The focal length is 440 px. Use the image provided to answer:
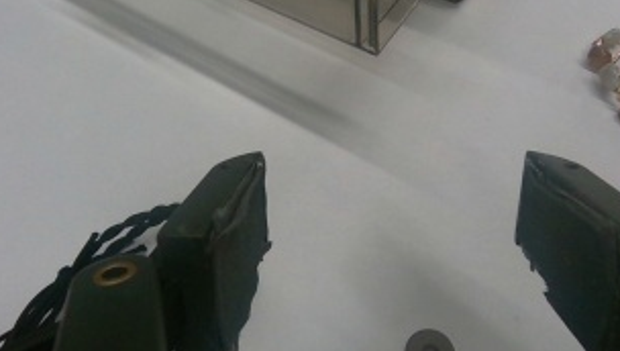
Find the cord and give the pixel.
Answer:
(92, 256)

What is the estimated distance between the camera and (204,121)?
0.561 ft

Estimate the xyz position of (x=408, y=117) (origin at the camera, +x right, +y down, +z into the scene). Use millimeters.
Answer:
(37, -22, 164)

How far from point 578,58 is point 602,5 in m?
0.039

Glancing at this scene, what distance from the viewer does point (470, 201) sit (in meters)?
0.144

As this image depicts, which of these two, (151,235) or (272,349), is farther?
(151,235)

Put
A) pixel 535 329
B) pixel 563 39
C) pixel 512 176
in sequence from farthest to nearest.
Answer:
1. pixel 563 39
2. pixel 512 176
3. pixel 535 329

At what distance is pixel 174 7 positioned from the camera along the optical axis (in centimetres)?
20.6

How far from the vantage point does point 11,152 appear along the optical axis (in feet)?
0.562

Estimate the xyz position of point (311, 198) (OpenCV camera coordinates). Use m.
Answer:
(0.001, 0.008, 0.151)

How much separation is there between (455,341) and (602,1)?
170 millimetres

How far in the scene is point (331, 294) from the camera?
134mm

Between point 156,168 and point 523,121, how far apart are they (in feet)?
0.442

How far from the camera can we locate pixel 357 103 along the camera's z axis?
16.9 centimetres

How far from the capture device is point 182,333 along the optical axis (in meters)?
0.074

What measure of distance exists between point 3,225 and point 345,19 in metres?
0.130

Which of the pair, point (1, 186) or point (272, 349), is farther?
point (1, 186)

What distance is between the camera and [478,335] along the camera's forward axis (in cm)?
12.4
